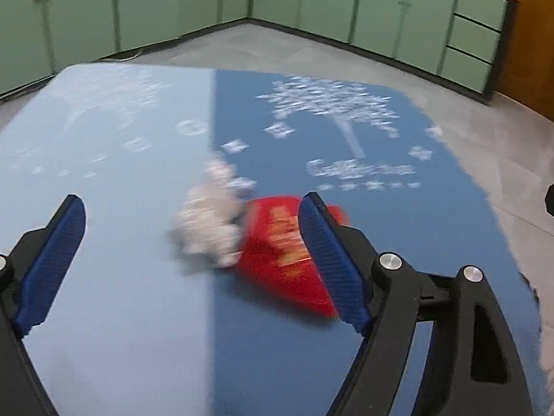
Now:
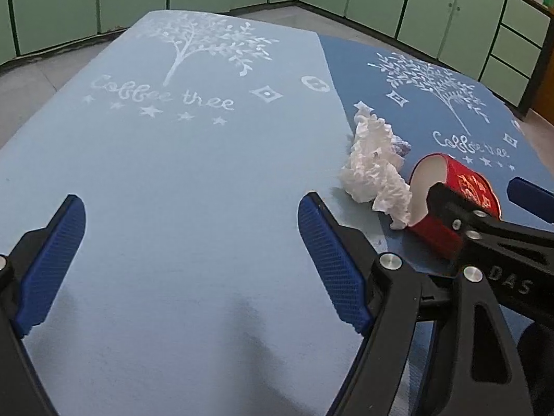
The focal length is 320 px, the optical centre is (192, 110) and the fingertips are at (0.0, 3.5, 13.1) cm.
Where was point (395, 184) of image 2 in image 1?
[206, 230]
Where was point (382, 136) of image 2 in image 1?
[211, 184]
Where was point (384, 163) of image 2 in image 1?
[201, 211]
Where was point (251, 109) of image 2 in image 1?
[120, 161]
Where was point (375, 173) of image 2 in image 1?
[189, 220]
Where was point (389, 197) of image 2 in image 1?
[199, 242]
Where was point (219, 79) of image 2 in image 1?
[102, 134]
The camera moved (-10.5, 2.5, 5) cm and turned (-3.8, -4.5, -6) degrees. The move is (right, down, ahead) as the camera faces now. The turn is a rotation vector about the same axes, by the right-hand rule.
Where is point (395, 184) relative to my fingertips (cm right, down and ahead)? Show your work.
In image 1: (206, 230)
Lens distortion: too large to triangulate
Depth by eye ≈ 16.3 cm
Right of the camera ≈ 12.4 cm
Down from the camera ≈ 4.6 cm
Offset = (right, down, depth) - fingertips = (12.4, 4.6, 16.3) - (0.0, 3.5, 13.1) = (12.4, 1.1, 3.2) cm
Between the fingers? no
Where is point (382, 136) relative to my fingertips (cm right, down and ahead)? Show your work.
In image 1: (211, 184)
Lens distortion: too large to triangulate
Depth by eye ≈ 19.8 cm
Right of the camera ≈ 13.5 cm
Down from the camera ≈ 1.9 cm
Offset = (right, down, depth) - fingertips = (13.5, 1.9, 19.8) - (0.0, 3.5, 13.1) = (13.5, -1.6, 6.7) cm
Between the fingers? no
